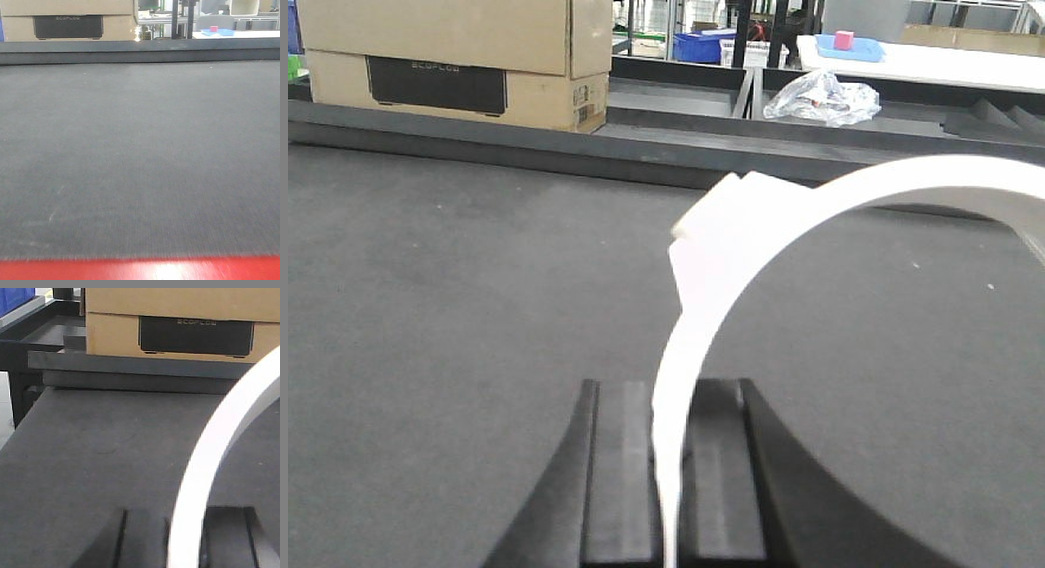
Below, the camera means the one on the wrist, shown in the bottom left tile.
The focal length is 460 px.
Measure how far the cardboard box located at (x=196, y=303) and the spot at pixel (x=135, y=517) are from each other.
871 millimeters
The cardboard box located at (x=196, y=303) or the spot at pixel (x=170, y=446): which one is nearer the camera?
the spot at pixel (x=170, y=446)
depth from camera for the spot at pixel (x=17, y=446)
789 millimeters
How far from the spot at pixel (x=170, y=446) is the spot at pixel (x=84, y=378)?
296 millimeters
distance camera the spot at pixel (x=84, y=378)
977 millimeters
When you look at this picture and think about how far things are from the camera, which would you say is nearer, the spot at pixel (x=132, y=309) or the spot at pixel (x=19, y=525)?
the spot at pixel (x=19, y=525)
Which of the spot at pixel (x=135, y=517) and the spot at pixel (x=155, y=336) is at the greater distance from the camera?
the spot at pixel (x=155, y=336)
